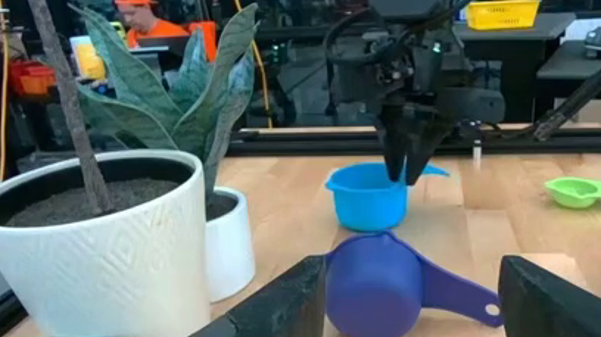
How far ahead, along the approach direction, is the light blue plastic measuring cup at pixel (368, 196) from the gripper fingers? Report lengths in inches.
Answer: About 14.6 inches.
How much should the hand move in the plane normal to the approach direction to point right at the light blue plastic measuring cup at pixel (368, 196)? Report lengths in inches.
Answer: 0.4 inches left / 4.8 inches down.
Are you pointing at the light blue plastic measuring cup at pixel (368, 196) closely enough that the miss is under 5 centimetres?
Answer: no
